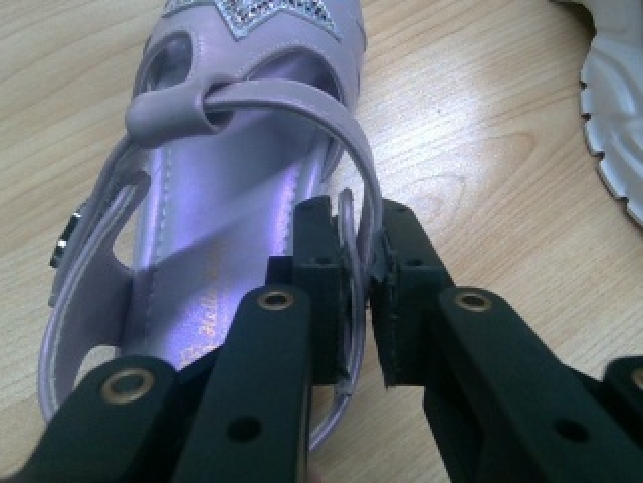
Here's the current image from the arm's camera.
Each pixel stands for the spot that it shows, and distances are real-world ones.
A straight line from the point at x=121, y=91 to the point at x=71, y=174 would be 3.6 centimetres long.
In this photo, of the point at x=29, y=268 and the point at x=121, y=91, the one closer to the camera is the point at x=29, y=268.
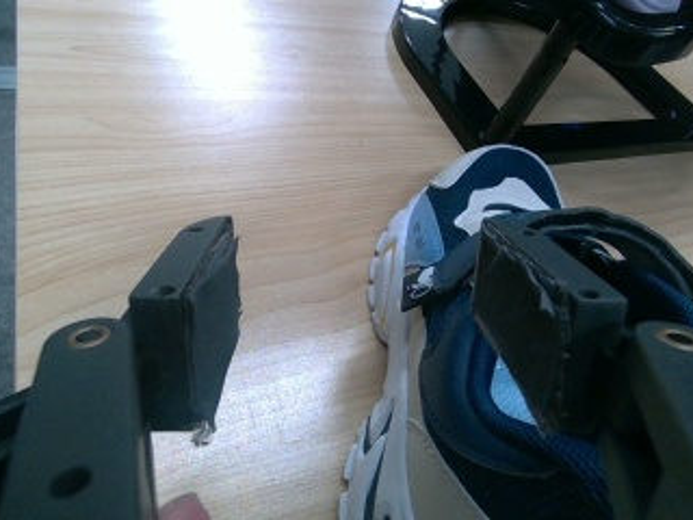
A straight line from the point at x=635, y=417 to the point at x=74, y=76 would be 29.4 centimetres long.
In this photo, of the point at x=438, y=33 and the point at x=29, y=289, the one closer to the camera is the point at x=29, y=289.
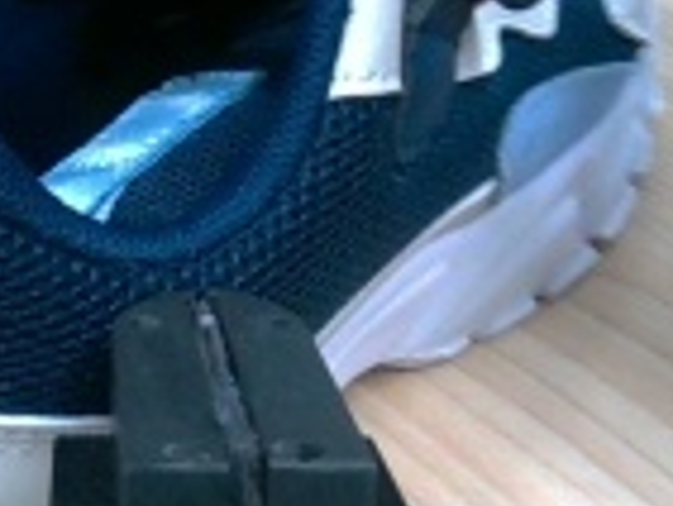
A straight line from the point at x=341, y=116 to the point at x=121, y=231 would be 3.1 centimetres long.
In this photo, of the point at x=236, y=484 and the point at x=136, y=269, the one closer to the camera is the point at x=236, y=484.
